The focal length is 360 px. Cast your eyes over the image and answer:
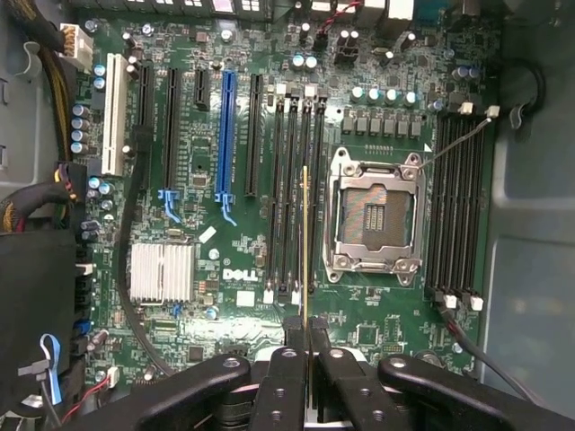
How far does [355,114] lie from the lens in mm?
270

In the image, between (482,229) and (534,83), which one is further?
(482,229)

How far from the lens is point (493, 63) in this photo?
0.874 ft

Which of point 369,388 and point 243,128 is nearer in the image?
point 369,388

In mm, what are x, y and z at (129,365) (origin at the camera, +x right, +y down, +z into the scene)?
(-121, 113, 272)

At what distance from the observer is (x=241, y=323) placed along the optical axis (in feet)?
0.89

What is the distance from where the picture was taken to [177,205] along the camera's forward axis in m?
0.27

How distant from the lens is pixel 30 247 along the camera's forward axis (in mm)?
198

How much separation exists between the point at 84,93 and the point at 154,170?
77mm

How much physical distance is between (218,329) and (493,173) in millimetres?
248

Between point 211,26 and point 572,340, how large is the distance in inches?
12.32

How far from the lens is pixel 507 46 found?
267 millimetres

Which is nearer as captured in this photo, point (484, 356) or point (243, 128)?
point (484, 356)

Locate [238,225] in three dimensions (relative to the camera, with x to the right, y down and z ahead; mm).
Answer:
(-37, 4, 270)

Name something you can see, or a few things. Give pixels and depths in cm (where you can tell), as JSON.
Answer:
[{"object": "motherboard", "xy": [396, 310], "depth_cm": 27.7}, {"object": "DELL lettering", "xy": [240, 272], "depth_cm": 27.1}, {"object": "empty processor socket", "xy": [372, 216], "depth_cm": 27.1}, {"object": "ram", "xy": [305, 244]}]

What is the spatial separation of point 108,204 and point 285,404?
9.23 inches

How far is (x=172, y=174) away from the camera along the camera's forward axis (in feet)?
0.86

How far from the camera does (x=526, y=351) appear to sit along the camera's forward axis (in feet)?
0.77
